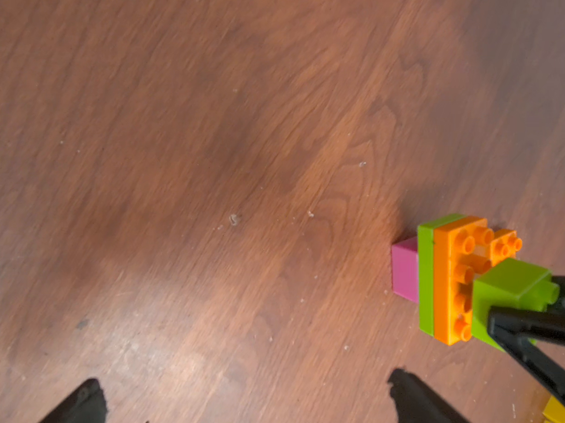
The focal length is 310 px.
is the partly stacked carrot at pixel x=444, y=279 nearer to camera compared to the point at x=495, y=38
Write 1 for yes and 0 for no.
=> 1
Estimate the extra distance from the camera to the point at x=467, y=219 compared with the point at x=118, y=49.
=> 0.073 m
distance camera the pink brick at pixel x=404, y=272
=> 0.204 m
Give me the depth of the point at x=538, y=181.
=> 0.284 m
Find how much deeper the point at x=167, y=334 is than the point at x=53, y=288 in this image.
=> 0.026 m
